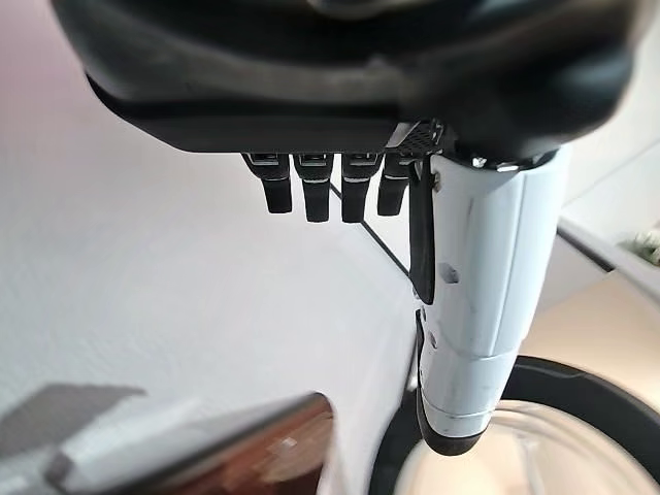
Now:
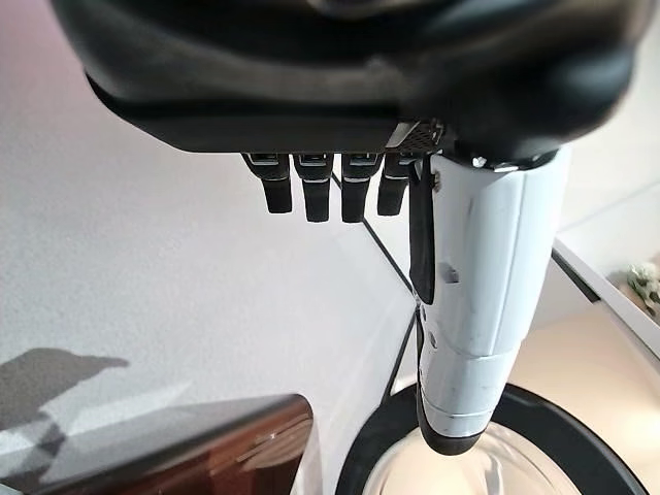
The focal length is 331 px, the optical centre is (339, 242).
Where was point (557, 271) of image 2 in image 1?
[565, 247]
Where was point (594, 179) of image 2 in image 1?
[589, 152]
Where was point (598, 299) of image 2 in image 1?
[611, 269]
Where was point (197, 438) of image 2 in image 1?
[208, 447]
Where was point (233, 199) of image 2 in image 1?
[226, 206]
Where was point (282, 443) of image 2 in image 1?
[302, 448]
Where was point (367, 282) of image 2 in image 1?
[371, 279]
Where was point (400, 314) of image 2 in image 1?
[409, 311]
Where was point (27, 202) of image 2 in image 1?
[10, 223]
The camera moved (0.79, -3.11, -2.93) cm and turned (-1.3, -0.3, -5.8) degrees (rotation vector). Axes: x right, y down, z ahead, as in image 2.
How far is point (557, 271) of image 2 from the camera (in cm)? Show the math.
Same point in image 1: (565, 247)
Lens distortion: small
Without the rotation = (565, 247) rotated by (1.3, 0.3, 5.8) degrees = (566, 262)
Parallax in x = 566 − 557 = 9 px, too small to triangulate
Estimated depth ≈ 118.3 cm
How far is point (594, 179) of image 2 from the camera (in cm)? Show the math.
Same point in image 1: (589, 152)
Lens distortion: small
Without the rotation = (589, 152) rotated by (1.3, 0.3, 5.8) degrees = (601, 170)
Parallax in y = 170 − 179 = -9 px, too small to triangulate
Estimated depth ≈ 129.8 cm
